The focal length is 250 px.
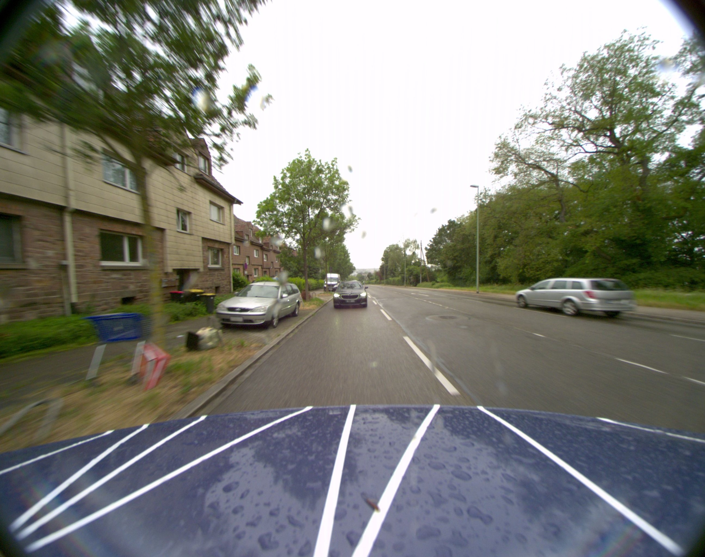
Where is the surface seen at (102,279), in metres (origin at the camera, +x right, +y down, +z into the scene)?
(-8.23, -0.05, 8.11)

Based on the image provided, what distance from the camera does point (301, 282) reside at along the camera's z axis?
86.7 feet

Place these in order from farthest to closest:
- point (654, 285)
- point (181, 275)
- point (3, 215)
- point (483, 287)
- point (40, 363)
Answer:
point (483, 287), point (654, 285), point (181, 275), point (3, 215), point (40, 363)

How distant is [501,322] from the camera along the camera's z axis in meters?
9.16

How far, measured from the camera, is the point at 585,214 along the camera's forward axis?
22.0m

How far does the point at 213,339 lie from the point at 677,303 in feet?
63.1

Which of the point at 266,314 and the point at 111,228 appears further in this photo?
the point at 111,228

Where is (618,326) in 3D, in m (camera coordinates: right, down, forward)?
(8.88, 1.50, 8.30)

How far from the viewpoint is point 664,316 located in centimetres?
969

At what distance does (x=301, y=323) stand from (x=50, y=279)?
702cm

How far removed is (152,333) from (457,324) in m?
8.18

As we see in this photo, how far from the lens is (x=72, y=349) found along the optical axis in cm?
575

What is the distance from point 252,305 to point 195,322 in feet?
11.5

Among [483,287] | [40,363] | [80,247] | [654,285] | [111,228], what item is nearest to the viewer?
[40,363]

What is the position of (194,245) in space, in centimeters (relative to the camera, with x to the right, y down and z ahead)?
(-812, -181, 1262)

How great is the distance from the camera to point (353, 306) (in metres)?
13.0

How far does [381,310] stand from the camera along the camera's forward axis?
13.3 metres

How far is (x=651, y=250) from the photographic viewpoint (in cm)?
1909

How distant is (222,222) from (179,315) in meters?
8.28

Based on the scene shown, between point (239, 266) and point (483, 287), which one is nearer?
point (239, 266)

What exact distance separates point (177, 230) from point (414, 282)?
52346 millimetres

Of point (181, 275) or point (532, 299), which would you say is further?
point (181, 275)

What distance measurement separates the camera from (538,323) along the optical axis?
869 centimetres
